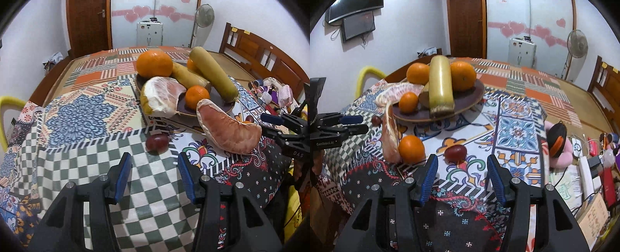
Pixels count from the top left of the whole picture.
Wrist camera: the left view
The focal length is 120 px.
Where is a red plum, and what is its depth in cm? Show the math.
Pixel: (157, 143)
Endpoints: (145, 143), (168, 143)
Size in pixels = 168 - 145 = 23 px
Physical size: about 2.7 cm
Distance = focal length * physical size / size in pixels = 120 * 2.7 / 23 = 14.1 cm
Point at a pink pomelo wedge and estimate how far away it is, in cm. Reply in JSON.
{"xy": [228, 130], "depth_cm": 12.3}
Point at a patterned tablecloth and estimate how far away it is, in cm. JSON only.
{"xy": [77, 120], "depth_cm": 16.9}
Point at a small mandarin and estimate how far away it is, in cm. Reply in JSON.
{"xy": [196, 97], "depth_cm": 15.3}
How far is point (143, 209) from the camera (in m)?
0.097
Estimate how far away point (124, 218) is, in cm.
8.8
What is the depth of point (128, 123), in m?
0.169
